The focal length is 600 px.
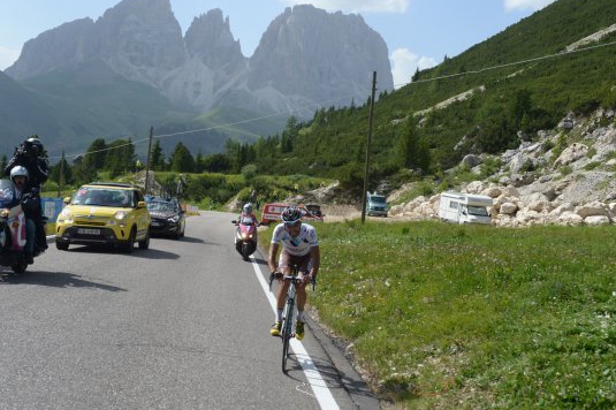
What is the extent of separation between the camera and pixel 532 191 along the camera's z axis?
4857 centimetres

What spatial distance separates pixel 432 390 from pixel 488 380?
2.02ft

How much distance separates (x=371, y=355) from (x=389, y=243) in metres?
11.4

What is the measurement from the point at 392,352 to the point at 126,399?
3.54 metres

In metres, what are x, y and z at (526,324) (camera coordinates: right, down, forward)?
(2.54, 1.38, 6.96)

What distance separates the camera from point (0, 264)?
34.9ft

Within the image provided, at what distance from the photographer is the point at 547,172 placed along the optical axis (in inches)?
2094

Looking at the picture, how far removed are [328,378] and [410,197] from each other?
217 feet

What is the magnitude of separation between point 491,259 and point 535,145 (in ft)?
177

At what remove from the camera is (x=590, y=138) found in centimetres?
5564

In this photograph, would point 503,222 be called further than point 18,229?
Yes

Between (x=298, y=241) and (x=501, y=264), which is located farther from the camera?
(x=501, y=264)

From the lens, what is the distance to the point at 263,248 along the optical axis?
24.9 m

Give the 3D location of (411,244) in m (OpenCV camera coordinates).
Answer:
(3.01, 1.16, 17.47)

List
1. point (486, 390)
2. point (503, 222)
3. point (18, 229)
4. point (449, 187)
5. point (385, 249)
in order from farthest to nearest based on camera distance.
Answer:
1. point (449, 187)
2. point (503, 222)
3. point (385, 249)
4. point (18, 229)
5. point (486, 390)

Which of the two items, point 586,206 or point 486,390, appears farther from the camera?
point 586,206

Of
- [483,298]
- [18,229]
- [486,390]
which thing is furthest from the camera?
[18,229]

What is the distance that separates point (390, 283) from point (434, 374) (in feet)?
15.5

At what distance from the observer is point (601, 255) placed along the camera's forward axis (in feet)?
45.5

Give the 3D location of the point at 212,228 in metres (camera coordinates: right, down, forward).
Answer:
(-5.93, 1.47, 37.49)

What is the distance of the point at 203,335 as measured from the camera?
766 cm

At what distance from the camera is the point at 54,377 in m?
5.29

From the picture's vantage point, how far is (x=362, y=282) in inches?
484
